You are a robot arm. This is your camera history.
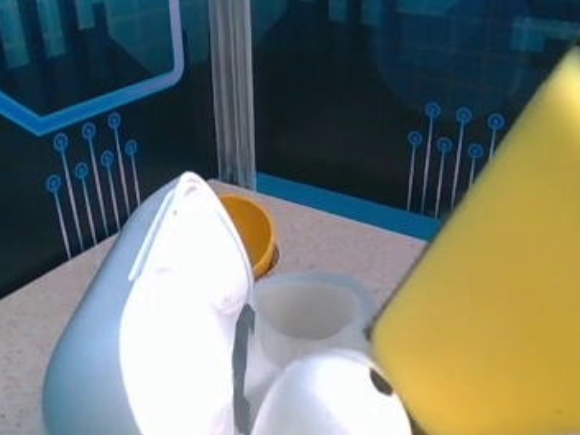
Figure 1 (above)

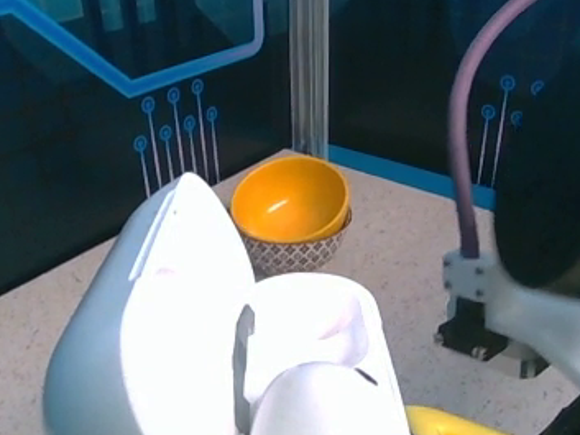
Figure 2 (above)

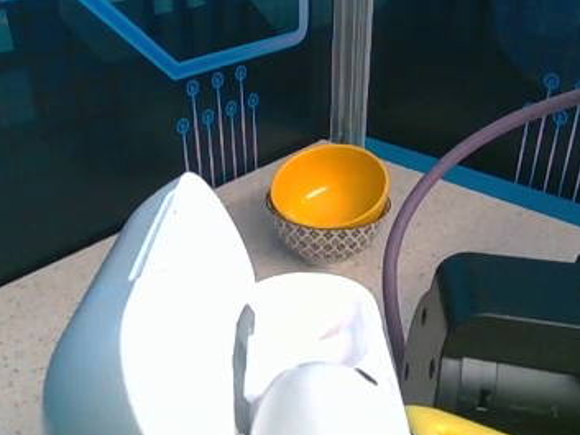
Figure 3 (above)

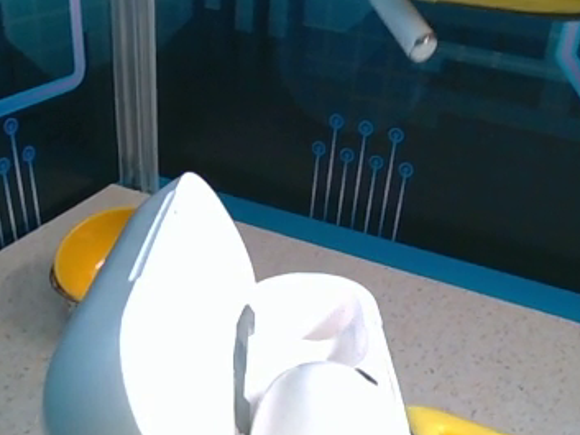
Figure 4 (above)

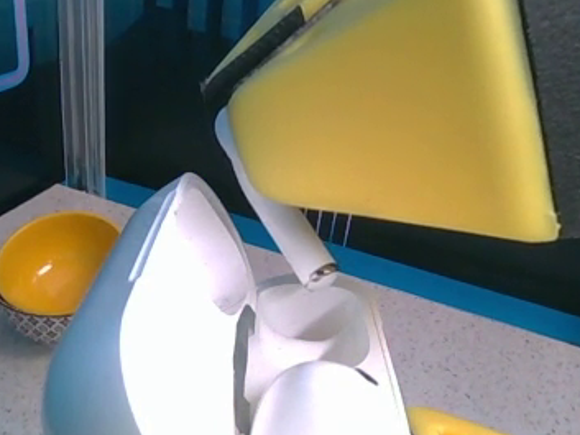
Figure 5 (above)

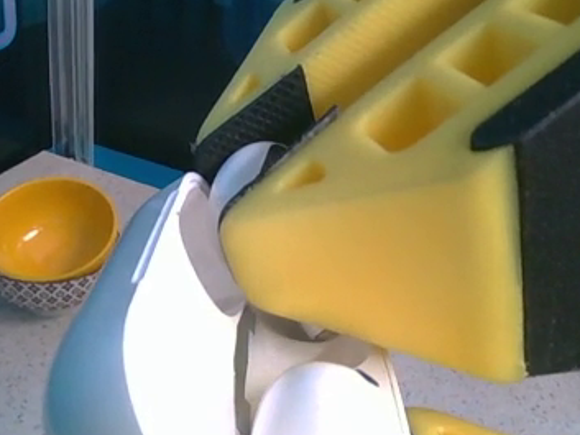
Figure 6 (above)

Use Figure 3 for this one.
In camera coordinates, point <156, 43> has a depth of 65.1 cm.
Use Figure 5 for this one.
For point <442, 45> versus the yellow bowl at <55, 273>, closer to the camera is point <442, 45>.
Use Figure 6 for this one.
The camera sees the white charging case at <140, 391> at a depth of 5.2 cm.
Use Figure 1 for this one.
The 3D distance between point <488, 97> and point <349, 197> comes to 23.1 cm.
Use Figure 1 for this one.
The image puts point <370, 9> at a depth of 71.5 cm.
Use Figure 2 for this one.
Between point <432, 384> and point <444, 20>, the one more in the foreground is point <432, 384>.
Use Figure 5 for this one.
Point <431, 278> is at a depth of 75.1 cm.
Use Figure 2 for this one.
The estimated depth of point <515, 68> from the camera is 71.0 cm.
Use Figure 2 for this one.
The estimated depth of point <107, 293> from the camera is 6.2 cm.
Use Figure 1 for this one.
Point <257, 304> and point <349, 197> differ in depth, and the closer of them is point <257, 304>.
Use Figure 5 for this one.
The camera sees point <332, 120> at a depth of 7.7 cm.
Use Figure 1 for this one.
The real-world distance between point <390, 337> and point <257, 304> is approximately 3.2 cm.
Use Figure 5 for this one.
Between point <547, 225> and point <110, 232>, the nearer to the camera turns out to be point <547, 225>.
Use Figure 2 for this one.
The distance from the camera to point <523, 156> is 17.3 cm.
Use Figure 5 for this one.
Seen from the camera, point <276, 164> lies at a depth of 8.3 cm.
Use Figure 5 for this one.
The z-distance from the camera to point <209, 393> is 6.3 cm.
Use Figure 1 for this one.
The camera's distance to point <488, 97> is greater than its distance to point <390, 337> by 61.3 cm.
